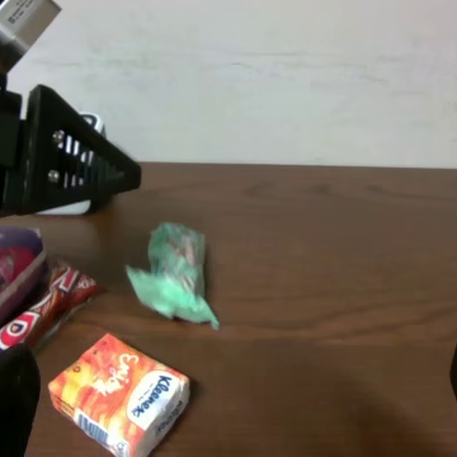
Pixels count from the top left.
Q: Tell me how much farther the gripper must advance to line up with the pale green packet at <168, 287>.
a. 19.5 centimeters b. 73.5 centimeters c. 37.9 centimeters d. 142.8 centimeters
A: a
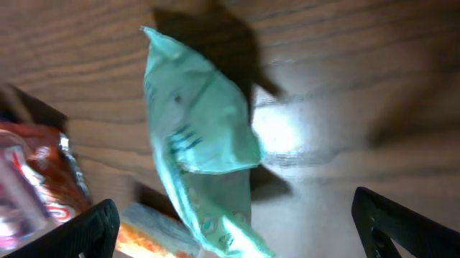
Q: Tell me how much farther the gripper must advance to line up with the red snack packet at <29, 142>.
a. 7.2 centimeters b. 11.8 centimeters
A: a
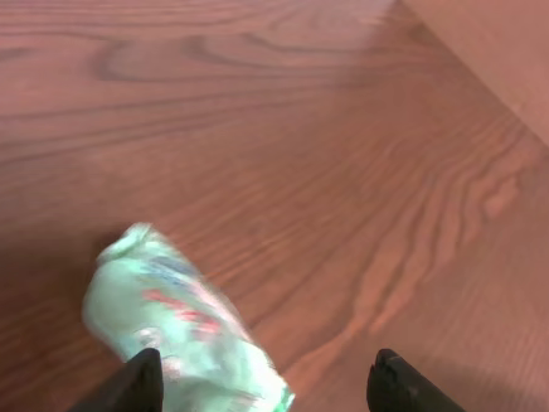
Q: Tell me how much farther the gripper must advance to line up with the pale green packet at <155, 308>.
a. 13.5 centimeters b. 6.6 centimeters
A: b
